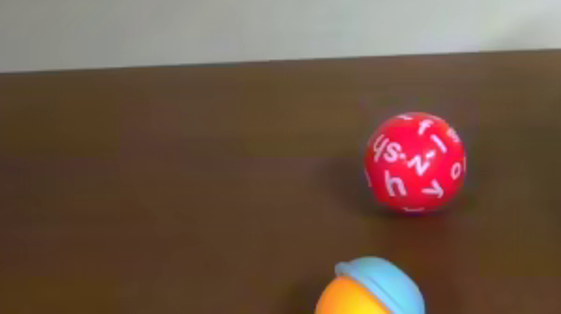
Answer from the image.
Q1. Would a gripper nudging the ball at (414, 163) straight to the image's vertical midline push it left or right?
A1. Left.

Q2. Imagine wiping the image blank with a sideways stroke beginning at the left border. Does the ball at (414, 163) vanish ahead of the centre point?
A2. No.

